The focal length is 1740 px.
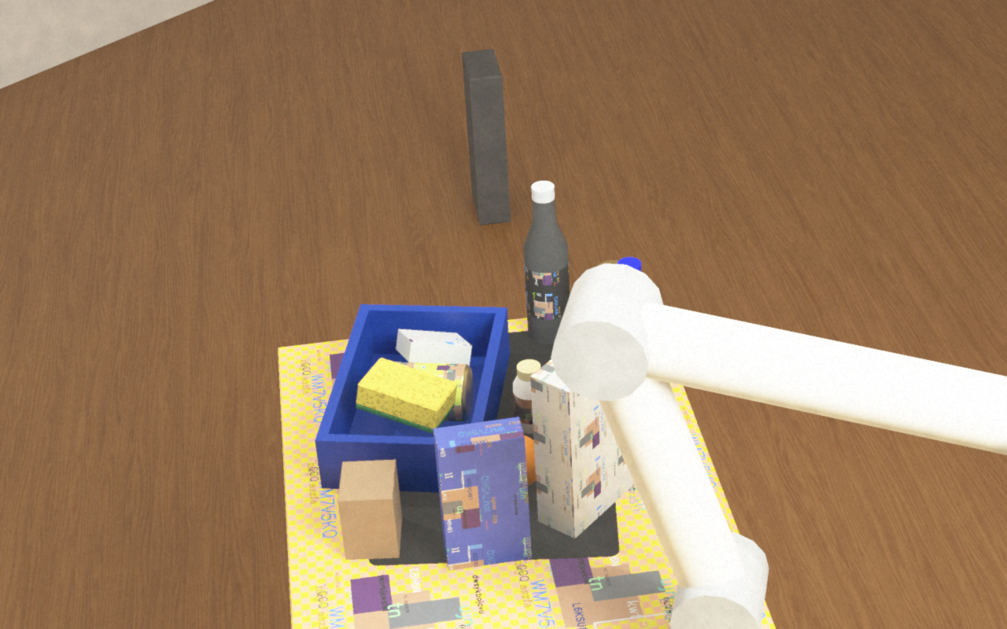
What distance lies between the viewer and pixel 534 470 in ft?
6.899

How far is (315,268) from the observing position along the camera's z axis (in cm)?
430.7

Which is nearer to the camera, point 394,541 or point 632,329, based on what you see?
point 632,329

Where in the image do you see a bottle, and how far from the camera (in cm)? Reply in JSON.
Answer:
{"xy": [545, 267], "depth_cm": 231.9}

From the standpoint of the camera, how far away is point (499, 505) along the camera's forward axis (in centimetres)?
197.2

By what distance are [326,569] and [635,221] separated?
2504 millimetres

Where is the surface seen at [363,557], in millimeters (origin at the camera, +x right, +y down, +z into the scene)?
(-163, 285, 2037)

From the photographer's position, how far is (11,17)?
520.2cm

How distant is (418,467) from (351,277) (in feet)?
7.155

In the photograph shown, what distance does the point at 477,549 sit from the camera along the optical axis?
6.572ft

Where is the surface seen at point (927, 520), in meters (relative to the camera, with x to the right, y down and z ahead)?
(0.831, 0.404, 3.406)

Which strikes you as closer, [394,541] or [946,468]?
[394,541]

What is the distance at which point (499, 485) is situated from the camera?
1956mm

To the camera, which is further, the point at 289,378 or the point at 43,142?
the point at 43,142

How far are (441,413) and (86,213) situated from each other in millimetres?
2692

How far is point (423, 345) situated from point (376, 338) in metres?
0.142

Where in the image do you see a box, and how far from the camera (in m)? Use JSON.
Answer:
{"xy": [483, 493], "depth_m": 1.959}

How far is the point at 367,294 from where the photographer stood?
4196 mm

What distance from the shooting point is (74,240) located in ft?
14.715
